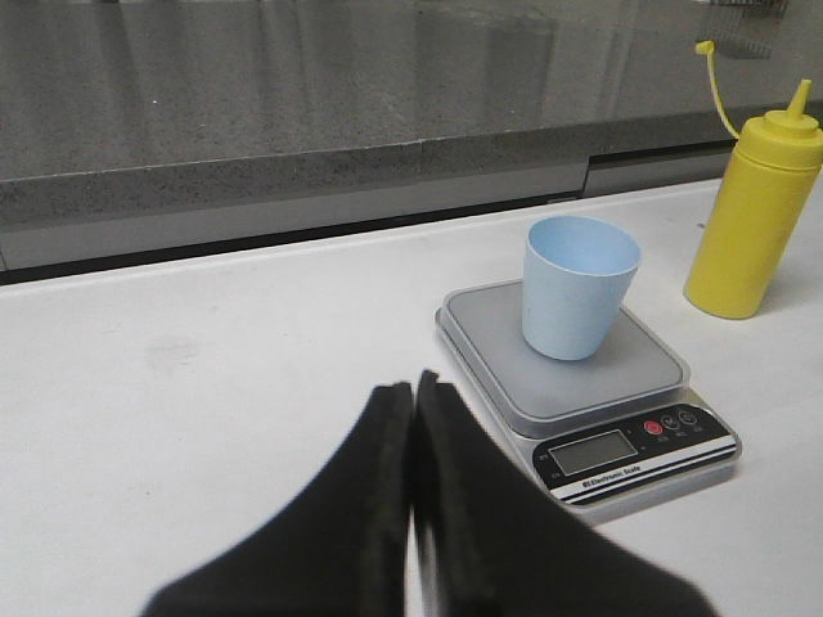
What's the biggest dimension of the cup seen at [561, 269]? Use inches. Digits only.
4
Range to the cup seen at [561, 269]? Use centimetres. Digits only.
39
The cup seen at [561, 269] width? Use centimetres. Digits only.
6
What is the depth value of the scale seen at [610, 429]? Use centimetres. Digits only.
42
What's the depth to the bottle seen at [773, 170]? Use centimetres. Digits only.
48
